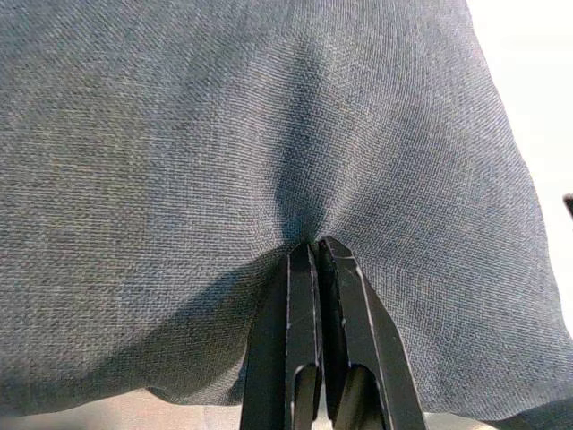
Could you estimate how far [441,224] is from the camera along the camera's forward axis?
4.32 inches

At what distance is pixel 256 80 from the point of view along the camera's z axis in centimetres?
9.0

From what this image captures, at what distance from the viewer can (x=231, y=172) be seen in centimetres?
8.7

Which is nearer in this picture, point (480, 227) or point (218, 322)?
point (218, 322)

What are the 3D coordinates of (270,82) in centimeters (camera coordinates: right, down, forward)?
(-0.4, -3.2, 9.1)

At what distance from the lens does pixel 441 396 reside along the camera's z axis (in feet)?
0.345

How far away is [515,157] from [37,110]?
5.48 inches

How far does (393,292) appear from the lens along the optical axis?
10.8cm

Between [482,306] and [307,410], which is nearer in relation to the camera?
[307,410]

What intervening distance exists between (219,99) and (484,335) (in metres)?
0.101

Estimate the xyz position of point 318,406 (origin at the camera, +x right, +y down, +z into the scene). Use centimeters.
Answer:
(0.6, 3.8, 7.0)

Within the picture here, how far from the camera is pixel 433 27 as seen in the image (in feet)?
0.382

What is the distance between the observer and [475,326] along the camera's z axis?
107mm

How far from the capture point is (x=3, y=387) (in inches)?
2.86

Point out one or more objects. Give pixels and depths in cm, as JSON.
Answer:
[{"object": "grey fabric", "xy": [225, 144], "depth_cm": 8.5}]

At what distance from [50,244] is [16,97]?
32mm

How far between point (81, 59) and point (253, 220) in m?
0.053

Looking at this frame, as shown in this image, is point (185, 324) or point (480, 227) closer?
point (185, 324)
